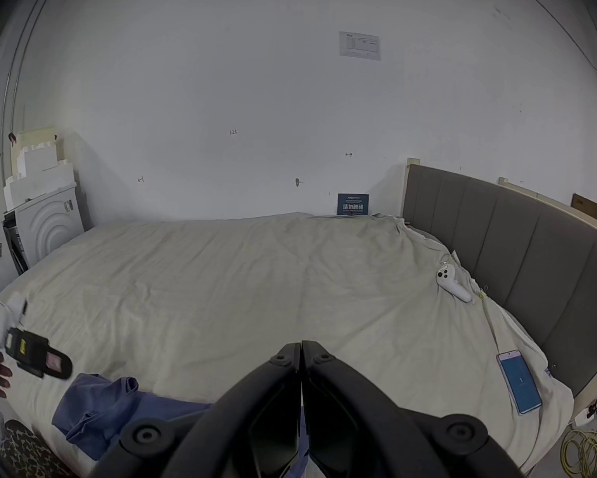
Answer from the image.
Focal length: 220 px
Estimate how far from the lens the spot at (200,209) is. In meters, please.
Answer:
1.192 meters
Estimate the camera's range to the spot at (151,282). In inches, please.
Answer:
22.2 inches
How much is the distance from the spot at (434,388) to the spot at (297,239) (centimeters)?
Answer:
67.1 centimeters
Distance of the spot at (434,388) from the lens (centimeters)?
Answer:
27.2 centimeters
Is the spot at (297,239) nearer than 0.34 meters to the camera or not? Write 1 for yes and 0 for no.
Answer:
0
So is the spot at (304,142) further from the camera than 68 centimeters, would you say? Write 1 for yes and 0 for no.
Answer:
1
